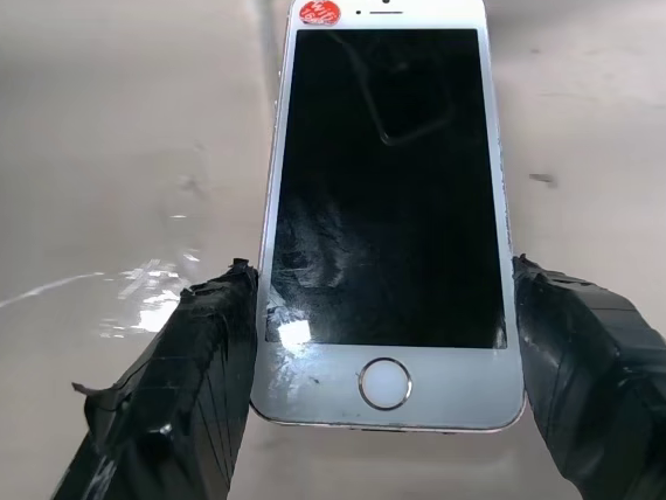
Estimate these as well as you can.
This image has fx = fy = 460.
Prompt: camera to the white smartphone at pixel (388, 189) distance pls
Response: 10.6 cm.

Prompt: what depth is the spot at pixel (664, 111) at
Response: 14.6 cm.

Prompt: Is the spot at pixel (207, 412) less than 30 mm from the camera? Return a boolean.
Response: False

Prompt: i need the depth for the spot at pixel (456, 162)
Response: 10.8 cm.

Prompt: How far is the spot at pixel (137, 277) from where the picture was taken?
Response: 12.7 cm.

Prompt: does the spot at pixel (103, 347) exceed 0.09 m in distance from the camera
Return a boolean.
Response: True

